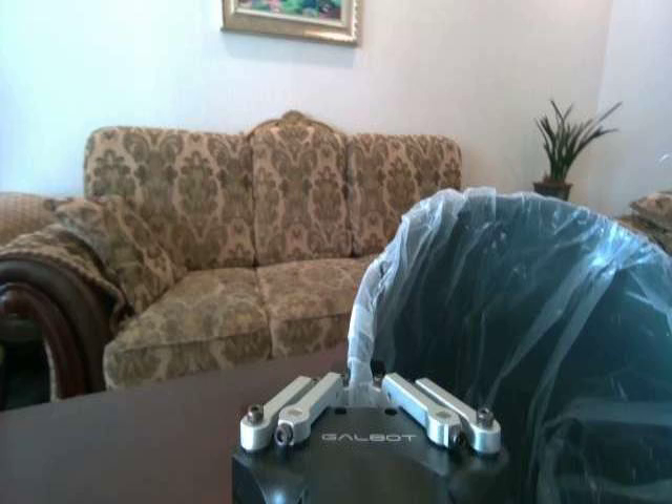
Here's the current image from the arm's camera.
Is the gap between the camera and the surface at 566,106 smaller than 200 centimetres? no
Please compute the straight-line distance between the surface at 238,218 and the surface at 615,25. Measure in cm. Measured in 3D, the distance from the surface at 238,218 to the surface at 615,25 is 317.4 centimetres.
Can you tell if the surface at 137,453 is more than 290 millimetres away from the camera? yes
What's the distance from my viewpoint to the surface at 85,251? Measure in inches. The surface at 85,251 sits 46.2 inches from the camera.
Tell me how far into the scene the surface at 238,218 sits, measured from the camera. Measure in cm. In camera coordinates, the surface at 238,218 has a depth of 172.9 centimetres.
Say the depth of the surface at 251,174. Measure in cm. From the viewpoint of this photo, the surface at 251,174 is 177.0 centimetres away.
